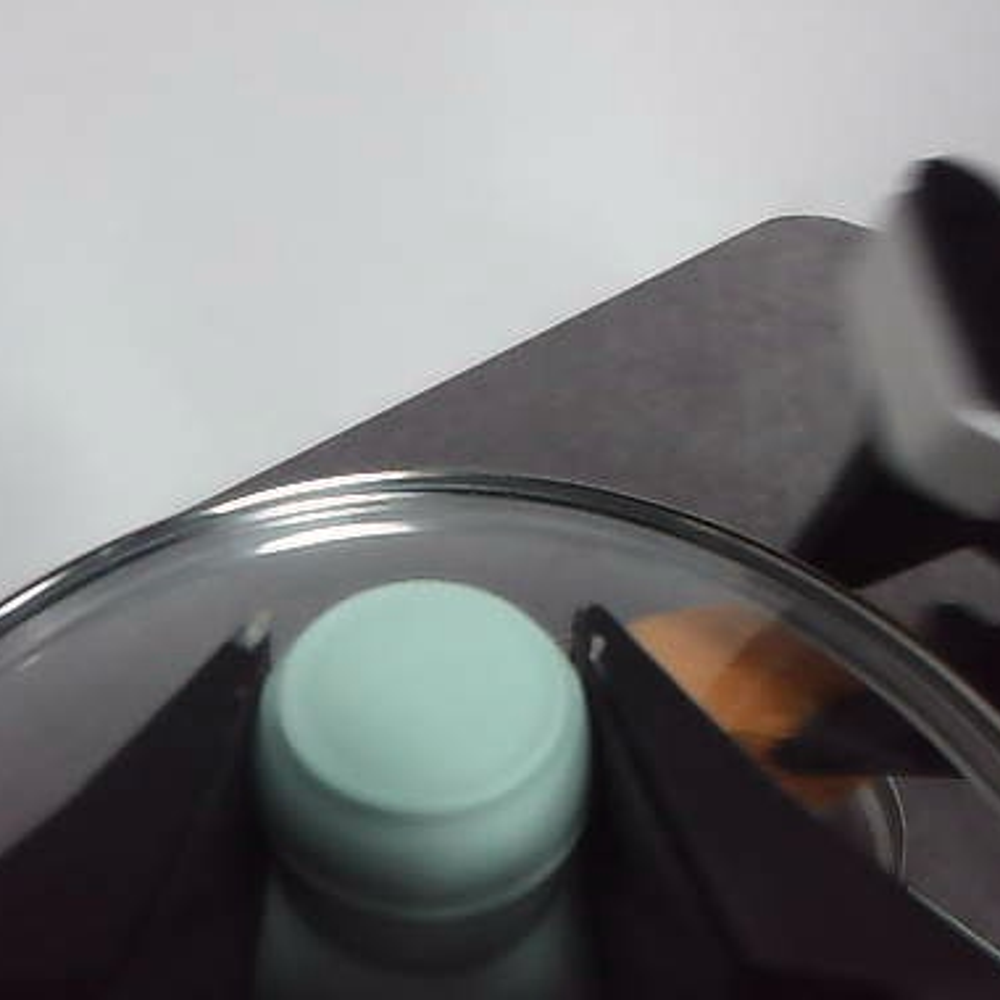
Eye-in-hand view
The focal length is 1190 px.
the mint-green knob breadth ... 2.7 centimeters
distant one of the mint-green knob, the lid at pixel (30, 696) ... the lid
